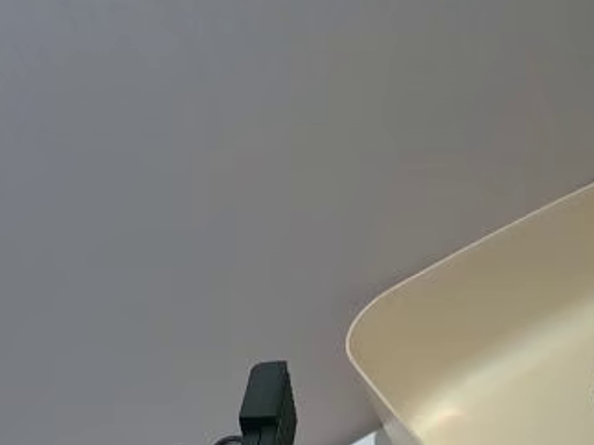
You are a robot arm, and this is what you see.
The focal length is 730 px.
[INFO] the surface at (429, 245) depth: 403 millimeters.
[INFO] the surface at (571, 399) depth estimate: 374 millimeters.
[INFO] the surface at (280, 252) z-depth: 372 millimeters.
[INFO] the surface at (429, 245) to the surface at (280, 252) straight line: 88 millimeters.
